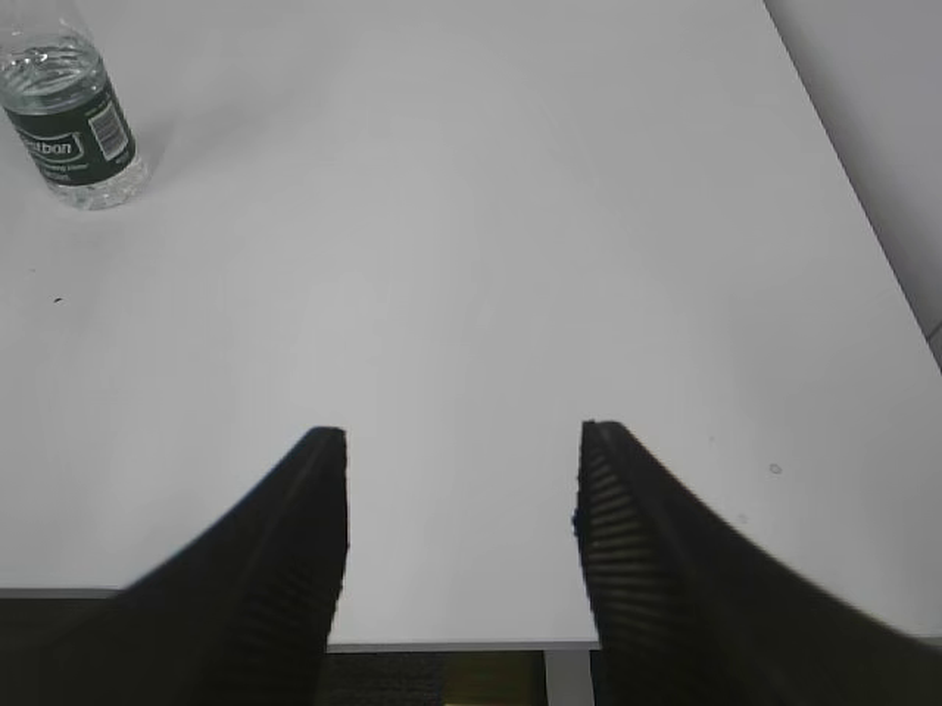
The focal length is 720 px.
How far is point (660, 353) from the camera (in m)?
0.446
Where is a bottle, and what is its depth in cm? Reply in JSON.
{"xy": [72, 124], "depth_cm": 43.1}
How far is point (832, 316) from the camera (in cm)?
47.6
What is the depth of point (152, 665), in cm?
6.1
